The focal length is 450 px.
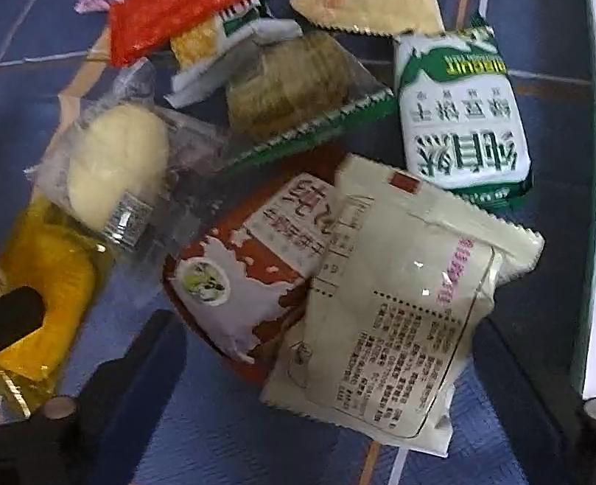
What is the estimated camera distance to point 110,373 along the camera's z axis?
85 mm

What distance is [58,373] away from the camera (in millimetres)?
200

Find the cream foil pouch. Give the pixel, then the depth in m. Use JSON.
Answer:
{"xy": [391, 323], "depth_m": 0.124}

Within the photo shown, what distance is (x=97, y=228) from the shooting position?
0.585 feet

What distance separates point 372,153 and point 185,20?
0.112m

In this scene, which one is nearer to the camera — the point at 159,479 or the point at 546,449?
the point at 546,449

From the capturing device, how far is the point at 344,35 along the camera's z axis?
0.191 metres

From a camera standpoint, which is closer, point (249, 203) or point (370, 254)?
point (370, 254)

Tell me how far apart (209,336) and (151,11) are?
164 mm

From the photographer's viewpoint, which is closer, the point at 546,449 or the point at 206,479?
the point at 546,449

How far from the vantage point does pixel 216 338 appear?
0.454 feet

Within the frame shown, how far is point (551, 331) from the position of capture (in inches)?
5.11

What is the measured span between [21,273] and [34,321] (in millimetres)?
29

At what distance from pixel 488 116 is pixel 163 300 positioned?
148mm

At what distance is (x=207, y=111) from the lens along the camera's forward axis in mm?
210

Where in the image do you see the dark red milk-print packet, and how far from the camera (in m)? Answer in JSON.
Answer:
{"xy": [244, 272], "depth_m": 0.144}

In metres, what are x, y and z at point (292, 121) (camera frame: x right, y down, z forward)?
(-0.002, -0.044, 0.160)

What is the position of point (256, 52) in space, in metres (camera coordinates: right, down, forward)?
(-0.020, -0.086, 0.193)

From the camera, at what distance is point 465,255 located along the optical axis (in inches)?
4.65
